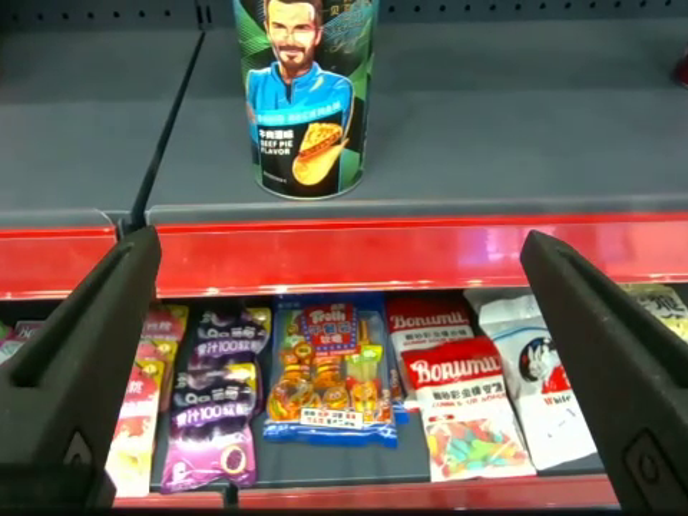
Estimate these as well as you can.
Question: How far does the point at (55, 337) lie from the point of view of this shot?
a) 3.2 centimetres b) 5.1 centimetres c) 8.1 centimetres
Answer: c)

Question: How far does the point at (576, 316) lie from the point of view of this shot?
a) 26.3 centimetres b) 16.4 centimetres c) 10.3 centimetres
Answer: c)

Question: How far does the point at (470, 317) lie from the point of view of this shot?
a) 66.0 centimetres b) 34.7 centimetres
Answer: a)

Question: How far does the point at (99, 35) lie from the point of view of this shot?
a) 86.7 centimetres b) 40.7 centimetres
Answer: b)

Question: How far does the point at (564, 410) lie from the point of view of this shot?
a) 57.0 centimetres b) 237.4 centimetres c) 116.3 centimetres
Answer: a)

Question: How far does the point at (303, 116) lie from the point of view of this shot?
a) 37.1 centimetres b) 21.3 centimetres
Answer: b)

